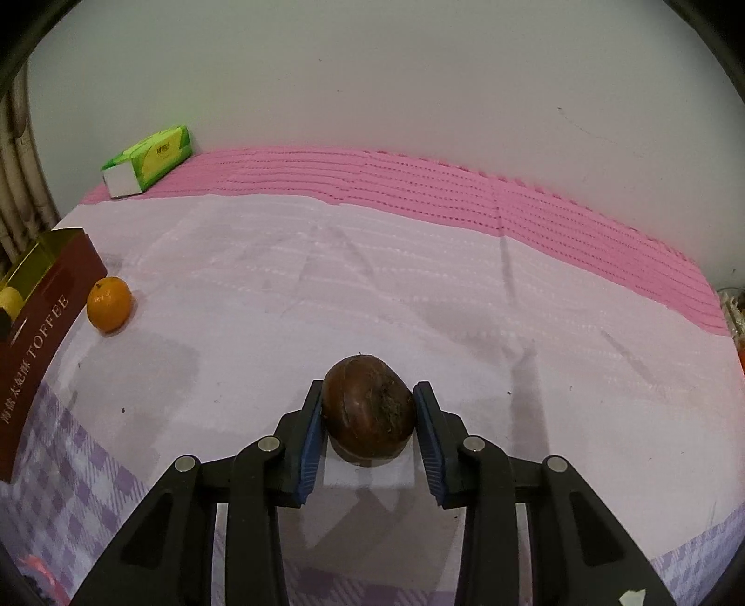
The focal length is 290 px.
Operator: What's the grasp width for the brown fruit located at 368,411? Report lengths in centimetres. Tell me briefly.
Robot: About 3.4 centimeters.
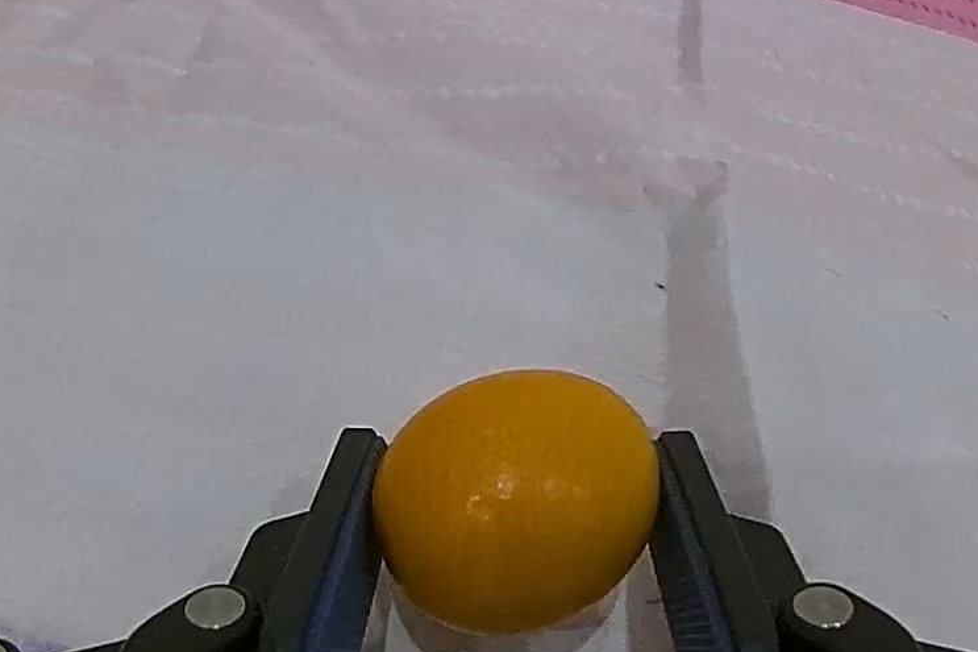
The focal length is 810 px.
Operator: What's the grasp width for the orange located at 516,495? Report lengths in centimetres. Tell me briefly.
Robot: About 3.8 centimeters.
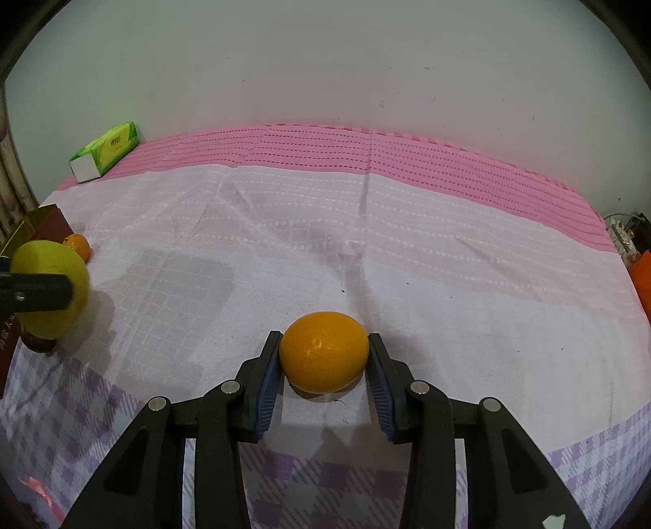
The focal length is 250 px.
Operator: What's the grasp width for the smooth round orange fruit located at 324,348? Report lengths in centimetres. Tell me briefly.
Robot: About 3.7 centimeters.
